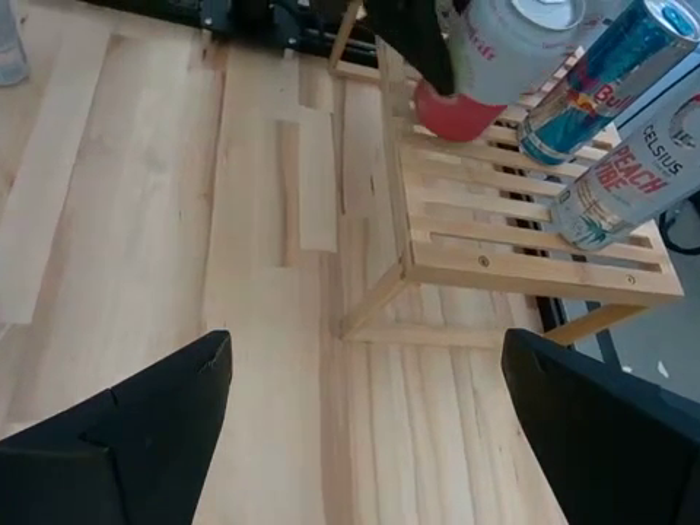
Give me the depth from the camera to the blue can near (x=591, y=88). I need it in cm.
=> 36 centimetres
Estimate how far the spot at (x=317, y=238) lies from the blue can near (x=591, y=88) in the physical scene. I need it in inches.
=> 11 inches
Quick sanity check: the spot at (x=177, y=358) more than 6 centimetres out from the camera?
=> yes
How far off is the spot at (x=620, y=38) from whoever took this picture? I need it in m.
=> 0.34 metres
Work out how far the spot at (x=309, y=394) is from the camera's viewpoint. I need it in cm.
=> 44 centimetres
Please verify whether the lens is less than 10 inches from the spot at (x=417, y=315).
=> no
